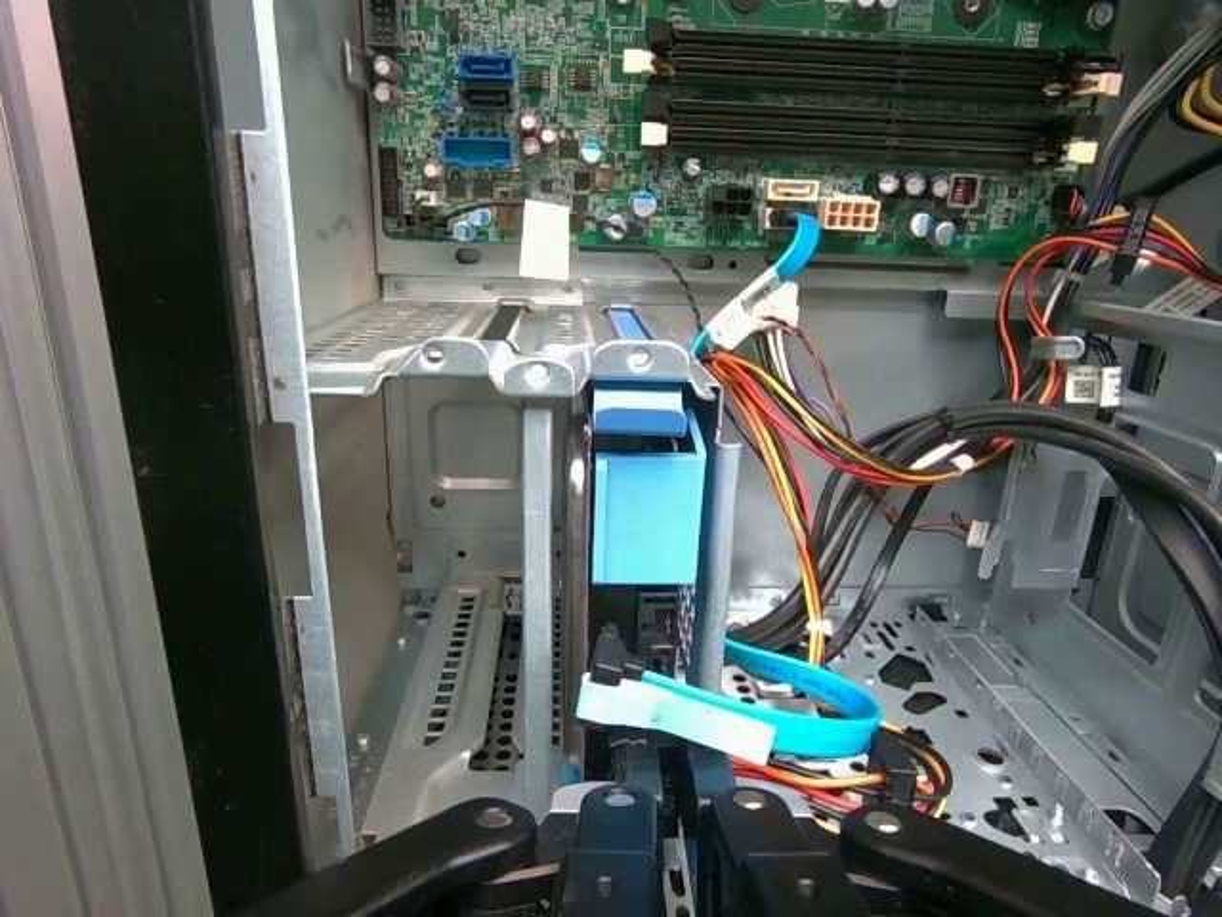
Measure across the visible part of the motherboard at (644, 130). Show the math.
Real size ≈ 23.6 cm
Edges: (373, 130), (1096, 130)
Size in the image = 1096 − 373 = 723 px
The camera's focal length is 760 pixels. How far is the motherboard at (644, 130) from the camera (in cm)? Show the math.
Distance from the camera = focal length × real size / size in the image = 760 × 23.6 / 723 = 24.8 cm
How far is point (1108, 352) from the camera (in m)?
0.245
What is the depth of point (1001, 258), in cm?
27.3
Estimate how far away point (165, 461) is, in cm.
11.9
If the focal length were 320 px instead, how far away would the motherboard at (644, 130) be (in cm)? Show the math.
Distance from the camera = focal length × real size / size in the image = 320 × 23.6 / 723 = 10.4 cm
